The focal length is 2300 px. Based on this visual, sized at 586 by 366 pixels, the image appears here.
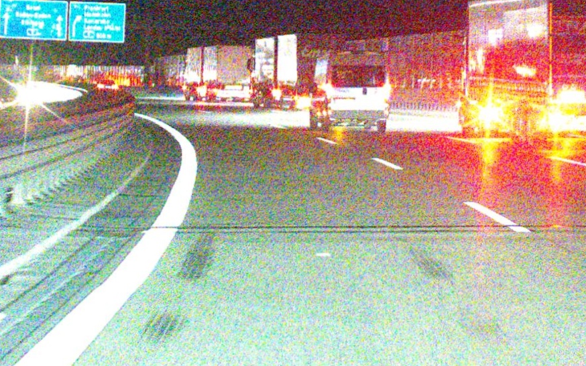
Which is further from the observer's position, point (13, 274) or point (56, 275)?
point (56, 275)

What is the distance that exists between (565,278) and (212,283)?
9.85 ft

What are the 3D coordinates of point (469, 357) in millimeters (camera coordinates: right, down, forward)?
(1049, 1032, 13682)

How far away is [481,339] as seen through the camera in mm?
14762

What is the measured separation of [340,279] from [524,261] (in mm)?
2825

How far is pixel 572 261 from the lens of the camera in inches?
852

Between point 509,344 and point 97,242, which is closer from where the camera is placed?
point 509,344

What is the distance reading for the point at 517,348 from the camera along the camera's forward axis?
46.6 ft

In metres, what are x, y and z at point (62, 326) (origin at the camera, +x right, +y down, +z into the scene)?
(-1.56, 0.96, 15.68)

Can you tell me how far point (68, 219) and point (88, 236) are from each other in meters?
2.26

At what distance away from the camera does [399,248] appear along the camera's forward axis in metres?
23.5

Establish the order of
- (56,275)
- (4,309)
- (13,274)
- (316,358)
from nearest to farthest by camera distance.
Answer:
1. (316,358)
2. (4,309)
3. (13,274)
4. (56,275)

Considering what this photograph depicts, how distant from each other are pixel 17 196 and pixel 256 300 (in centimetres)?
493

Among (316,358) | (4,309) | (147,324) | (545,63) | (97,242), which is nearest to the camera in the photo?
(316,358)

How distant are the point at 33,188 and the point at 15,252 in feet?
7.77

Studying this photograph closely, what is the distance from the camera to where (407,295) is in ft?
58.9

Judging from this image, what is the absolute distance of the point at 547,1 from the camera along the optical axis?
56682 millimetres

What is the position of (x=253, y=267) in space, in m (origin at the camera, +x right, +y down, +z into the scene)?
(-0.36, 0.77, 21.13)

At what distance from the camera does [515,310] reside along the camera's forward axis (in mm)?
16752

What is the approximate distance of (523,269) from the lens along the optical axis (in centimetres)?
2082

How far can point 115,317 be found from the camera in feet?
53.3

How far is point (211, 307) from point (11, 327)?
2109mm

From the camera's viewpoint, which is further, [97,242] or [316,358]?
[97,242]
